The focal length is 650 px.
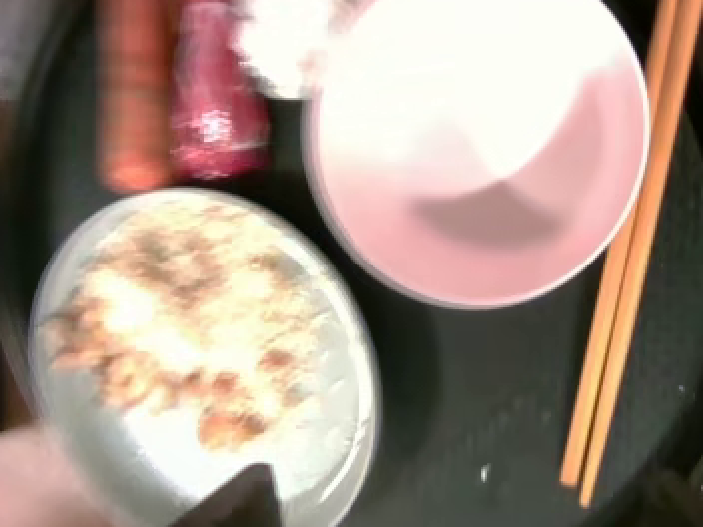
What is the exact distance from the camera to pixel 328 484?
1.048 ft

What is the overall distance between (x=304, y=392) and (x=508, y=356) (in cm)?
10.0

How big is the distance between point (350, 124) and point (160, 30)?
0.11m

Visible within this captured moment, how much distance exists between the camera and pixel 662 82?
8.32 inches

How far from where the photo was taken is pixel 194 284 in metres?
0.32

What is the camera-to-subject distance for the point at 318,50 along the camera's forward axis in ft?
0.86

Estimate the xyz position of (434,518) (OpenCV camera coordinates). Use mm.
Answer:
(40, 121, 306)

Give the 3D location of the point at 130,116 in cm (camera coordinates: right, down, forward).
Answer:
(-9.6, -6.5, 30.4)

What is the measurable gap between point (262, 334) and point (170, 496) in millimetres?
115

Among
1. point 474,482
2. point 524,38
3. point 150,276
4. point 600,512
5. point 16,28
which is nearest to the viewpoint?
point 524,38

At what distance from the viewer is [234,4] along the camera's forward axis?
0.28 m

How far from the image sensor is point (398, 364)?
0.30 metres

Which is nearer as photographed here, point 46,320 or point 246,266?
point 246,266

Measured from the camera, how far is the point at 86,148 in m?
0.35

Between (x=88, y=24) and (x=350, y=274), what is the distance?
17.4 centimetres

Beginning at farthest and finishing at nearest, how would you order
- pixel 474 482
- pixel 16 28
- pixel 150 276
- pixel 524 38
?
pixel 16 28 > pixel 150 276 > pixel 474 482 > pixel 524 38

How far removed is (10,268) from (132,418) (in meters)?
0.10

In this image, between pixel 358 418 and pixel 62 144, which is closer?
pixel 358 418

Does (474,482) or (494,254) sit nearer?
(494,254)

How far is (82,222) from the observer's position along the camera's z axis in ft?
1.18

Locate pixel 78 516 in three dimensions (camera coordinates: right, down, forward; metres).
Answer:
(-0.157, 0.148, 0.406)

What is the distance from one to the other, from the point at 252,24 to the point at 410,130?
75mm

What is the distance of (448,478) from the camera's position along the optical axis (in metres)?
0.30
